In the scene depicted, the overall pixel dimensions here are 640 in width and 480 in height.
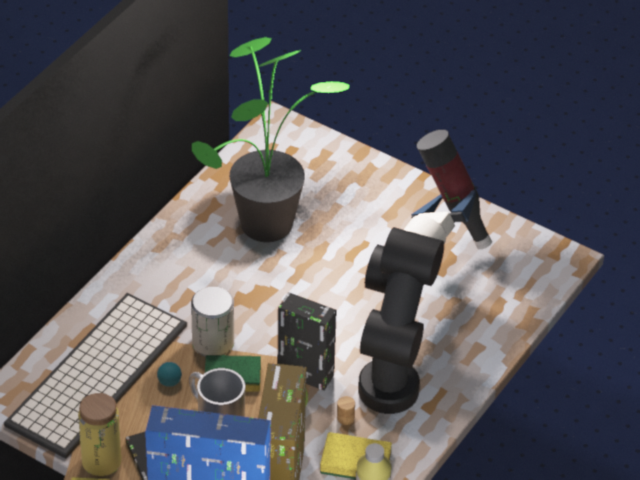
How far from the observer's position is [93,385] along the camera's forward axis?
4033 millimetres

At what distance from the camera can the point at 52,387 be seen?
4.029 metres

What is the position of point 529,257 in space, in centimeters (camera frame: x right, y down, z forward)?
(38.0, 3.2, 428.9)

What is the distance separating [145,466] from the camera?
3.912 metres

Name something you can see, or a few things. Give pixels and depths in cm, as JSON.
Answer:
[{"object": "can", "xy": [212, 321], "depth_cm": 402.9}, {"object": "cylinder", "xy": [345, 410], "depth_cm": 397.7}]

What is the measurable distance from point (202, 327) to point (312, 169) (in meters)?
0.518

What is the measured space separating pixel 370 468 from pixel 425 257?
1.191 feet

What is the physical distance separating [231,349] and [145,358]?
0.151 meters

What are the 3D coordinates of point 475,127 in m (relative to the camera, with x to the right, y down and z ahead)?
(0.369, -0.267, 5.608)

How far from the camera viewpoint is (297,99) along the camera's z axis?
566.4 centimetres

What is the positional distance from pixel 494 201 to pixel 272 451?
71.59 inches

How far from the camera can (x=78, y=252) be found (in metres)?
4.381

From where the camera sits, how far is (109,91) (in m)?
4.226

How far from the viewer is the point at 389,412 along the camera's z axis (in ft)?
13.174

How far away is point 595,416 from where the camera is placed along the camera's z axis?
499.1 centimetres

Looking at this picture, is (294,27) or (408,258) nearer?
(408,258)

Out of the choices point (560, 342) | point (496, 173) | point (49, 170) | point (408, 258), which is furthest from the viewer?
point (496, 173)

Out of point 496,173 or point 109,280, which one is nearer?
point 109,280
